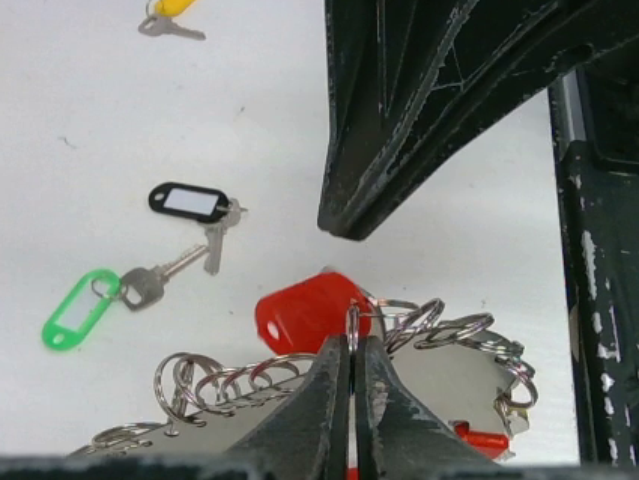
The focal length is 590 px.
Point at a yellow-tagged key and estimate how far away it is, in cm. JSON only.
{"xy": [175, 2], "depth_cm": 46.2}
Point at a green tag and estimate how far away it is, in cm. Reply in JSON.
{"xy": [87, 301], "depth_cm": 29.7}
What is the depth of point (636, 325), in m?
0.299
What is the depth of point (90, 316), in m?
0.292
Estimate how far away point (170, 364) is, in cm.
27.9
